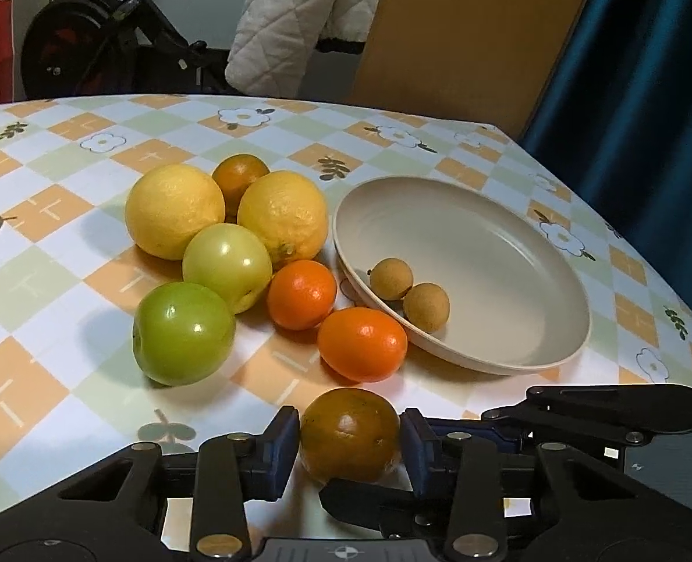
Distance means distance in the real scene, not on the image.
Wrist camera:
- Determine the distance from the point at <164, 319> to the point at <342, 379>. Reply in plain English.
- The segment joining the point at <164, 319> and the point at <342, 379> has a length of 3.8 in.
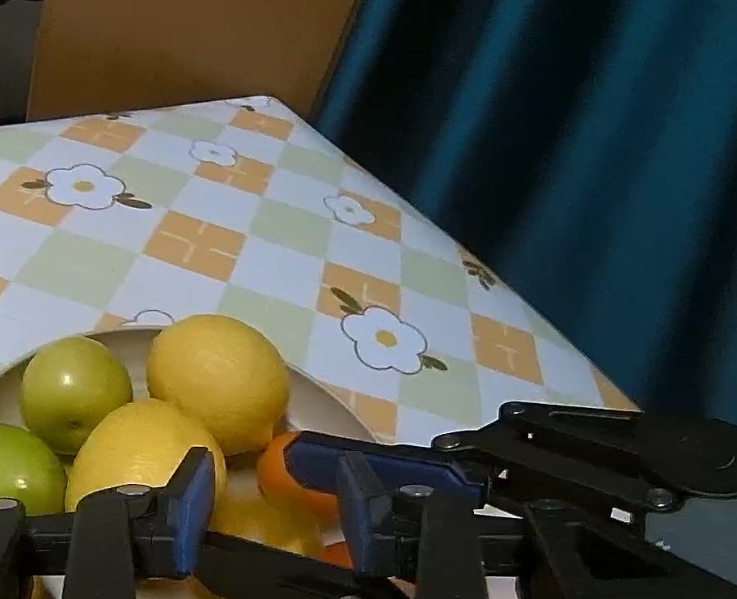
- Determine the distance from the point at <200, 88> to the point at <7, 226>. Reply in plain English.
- The segment joining the point at <200, 88> and the point at <7, 226> has a length of 13.5 in.
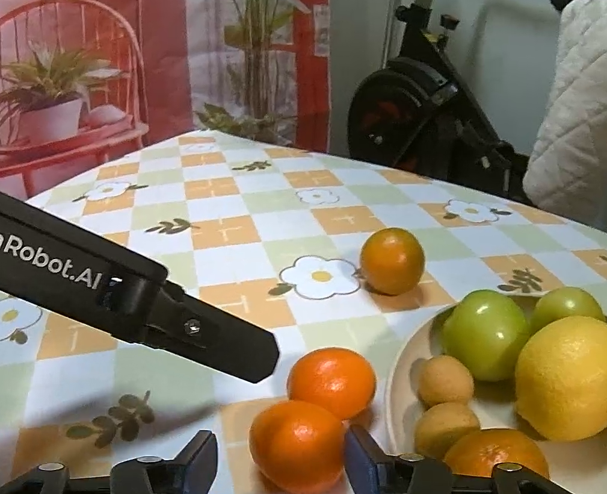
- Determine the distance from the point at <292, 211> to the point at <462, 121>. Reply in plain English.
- The segment joining the point at <292, 211> and the point at <462, 121> has a length of 36.3 in.
